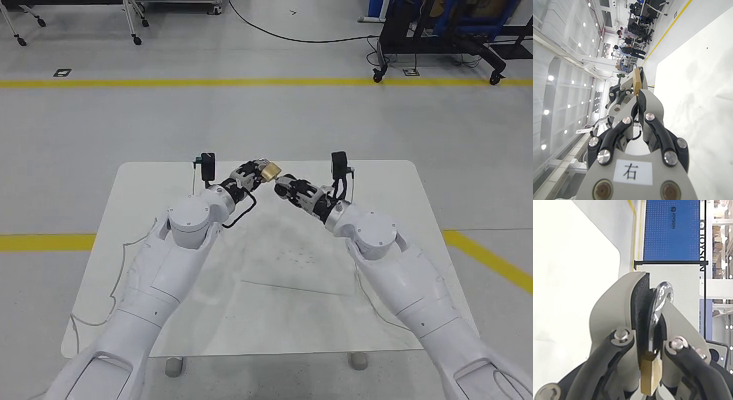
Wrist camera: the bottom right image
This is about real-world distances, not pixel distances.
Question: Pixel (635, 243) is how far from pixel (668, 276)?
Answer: approx 75 cm

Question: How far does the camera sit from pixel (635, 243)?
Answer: Approximately 328 cm.

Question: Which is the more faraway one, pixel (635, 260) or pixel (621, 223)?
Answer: Probably pixel (635, 260).

